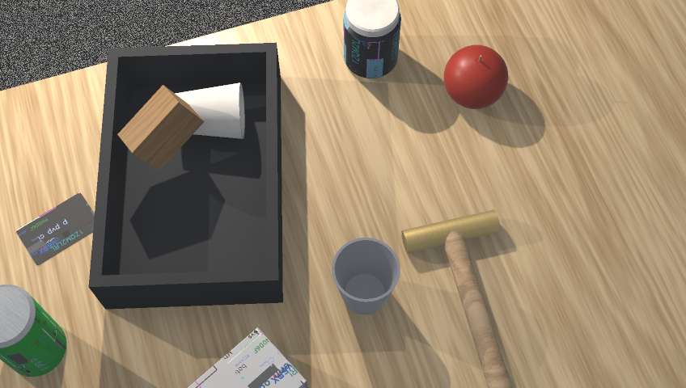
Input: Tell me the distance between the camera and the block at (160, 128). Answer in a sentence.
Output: It's roughly 103.2 centimetres from the lens.
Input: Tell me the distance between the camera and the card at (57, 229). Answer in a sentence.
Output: It's roughly 108.9 centimetres from the lens.
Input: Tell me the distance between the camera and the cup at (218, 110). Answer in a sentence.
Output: It's roughly 108.3 centimetres from the lens.
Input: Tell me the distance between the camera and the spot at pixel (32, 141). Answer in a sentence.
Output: It's roughly 113.9 centimetres from the lens.
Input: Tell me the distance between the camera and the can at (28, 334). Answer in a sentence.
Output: It's roughly 91.8 centimetres from the lens.
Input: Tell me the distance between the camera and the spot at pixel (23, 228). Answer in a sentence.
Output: It's roughly 108.9 centimetres from the lens.
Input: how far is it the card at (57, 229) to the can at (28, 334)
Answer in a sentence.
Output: I'd say 19.7 centimetres.
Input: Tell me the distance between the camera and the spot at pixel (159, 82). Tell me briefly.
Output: Estimated at 115.7 centimetres.
